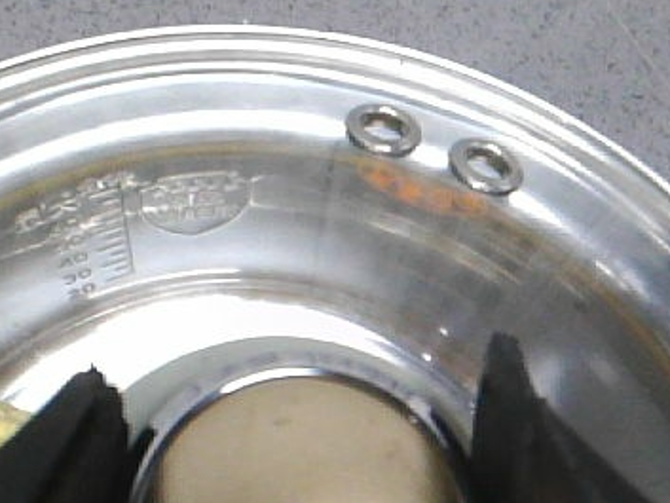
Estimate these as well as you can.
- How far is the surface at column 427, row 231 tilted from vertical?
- 21°
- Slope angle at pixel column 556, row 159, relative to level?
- 28°
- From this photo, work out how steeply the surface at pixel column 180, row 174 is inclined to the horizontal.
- 72°
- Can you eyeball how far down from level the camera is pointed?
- 61°
